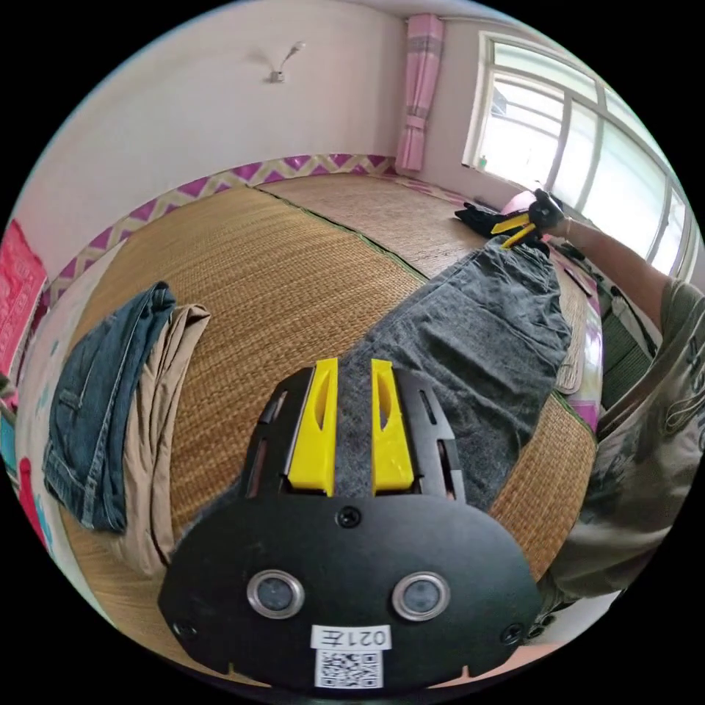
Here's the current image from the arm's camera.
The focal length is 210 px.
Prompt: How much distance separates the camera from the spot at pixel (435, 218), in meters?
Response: Approximately 0.741 meters.

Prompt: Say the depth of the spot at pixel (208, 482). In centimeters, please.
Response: Approximately 17.7 centimeters.

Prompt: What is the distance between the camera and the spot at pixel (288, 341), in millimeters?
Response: Approximately 291 millimeters.

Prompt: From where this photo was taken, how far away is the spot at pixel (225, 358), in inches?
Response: Approximately 10.7 inches.

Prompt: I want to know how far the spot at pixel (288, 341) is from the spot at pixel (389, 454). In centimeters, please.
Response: Approximately 25.3 centimeters.

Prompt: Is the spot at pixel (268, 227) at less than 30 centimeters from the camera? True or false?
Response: False.

